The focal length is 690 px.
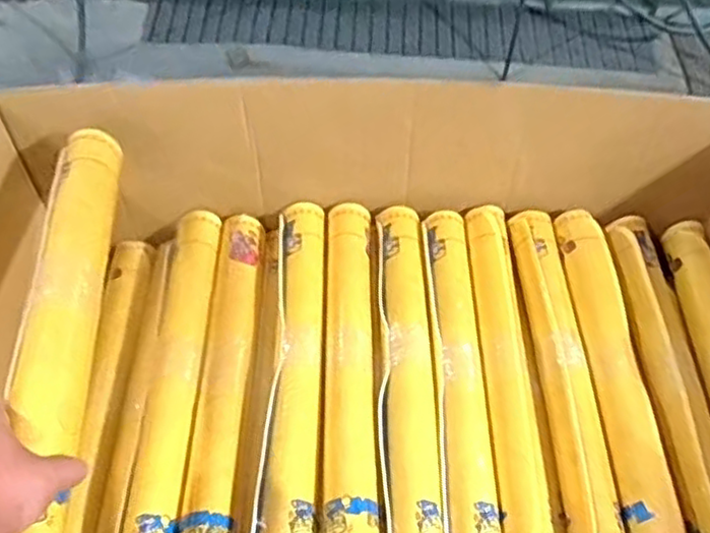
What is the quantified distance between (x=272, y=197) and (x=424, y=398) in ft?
1.15

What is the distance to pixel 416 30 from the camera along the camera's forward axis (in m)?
1.38

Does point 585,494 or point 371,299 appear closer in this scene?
point 585,494

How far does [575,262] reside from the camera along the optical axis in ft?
2.93

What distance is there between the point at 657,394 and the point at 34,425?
2.176 ft

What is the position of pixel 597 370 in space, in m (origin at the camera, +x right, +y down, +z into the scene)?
(0.289, 0.125, 0.793)

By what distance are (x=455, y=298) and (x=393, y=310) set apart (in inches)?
3.18

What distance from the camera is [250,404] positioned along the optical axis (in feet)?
2.56

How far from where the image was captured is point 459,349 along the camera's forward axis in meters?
0.81

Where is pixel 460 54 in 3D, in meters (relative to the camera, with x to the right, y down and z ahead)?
(0.197, -0.374, 1.328)

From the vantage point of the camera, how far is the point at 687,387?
2.603 ft

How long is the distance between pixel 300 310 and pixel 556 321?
0.31m

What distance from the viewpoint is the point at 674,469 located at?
73.7cm

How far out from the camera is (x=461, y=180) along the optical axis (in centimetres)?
94.5

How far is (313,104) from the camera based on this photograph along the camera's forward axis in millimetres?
877

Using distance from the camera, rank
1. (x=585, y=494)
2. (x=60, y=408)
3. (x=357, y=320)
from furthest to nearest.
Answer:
(x=357, y=320) > (x=585, y=494) > (x=60, y=408)

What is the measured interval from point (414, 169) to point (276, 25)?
58.1cm

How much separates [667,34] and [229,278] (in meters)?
1.00

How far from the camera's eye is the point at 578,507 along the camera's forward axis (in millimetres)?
686

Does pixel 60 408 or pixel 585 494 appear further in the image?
pixel 585 494

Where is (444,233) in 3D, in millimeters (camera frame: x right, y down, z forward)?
(120, -38, 919)

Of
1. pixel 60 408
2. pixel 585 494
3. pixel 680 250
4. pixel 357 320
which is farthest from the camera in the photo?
pixel 680 250
